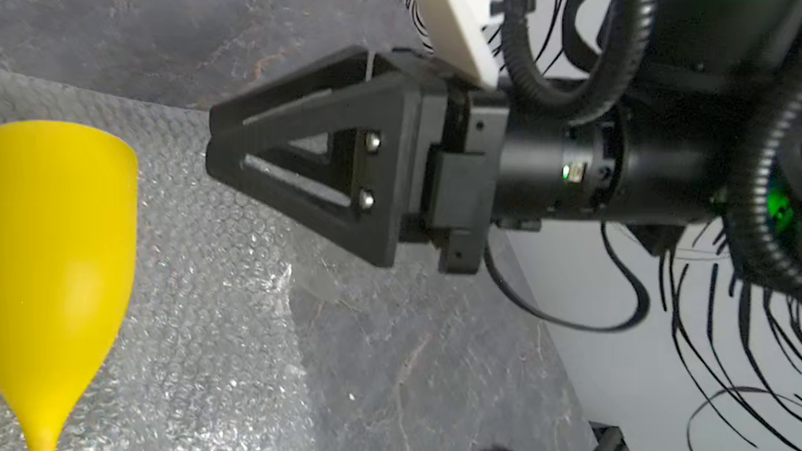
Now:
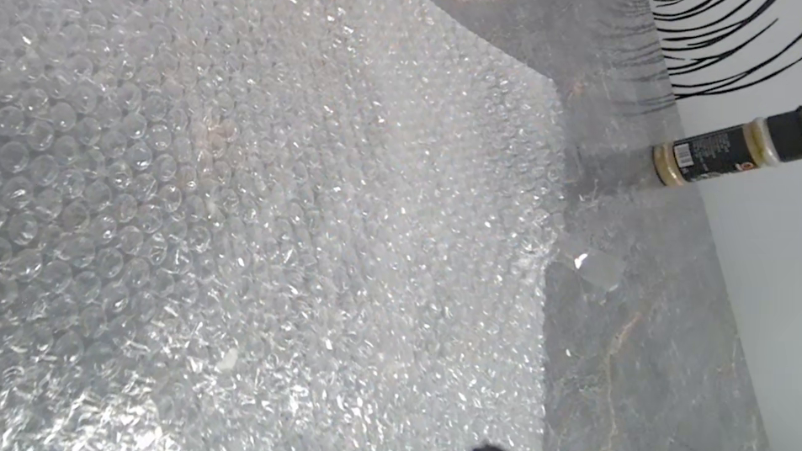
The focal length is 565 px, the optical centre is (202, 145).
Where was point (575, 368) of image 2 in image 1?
[360, 409]
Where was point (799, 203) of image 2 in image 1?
hidden
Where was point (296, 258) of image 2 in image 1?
hidden
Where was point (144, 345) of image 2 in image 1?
out of view
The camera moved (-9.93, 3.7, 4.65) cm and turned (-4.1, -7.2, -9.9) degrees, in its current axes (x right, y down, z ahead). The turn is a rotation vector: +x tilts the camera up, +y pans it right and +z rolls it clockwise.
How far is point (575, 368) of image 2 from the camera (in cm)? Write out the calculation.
In image 1: (360, 409)
Lens distortion: small, but non-square pixels can throw off triangulation
Depth by eye: about 35.4 cm
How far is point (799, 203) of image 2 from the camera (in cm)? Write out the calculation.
In image 1: hidden, so can't triangulate
Depth by eye: about 57.5 cm
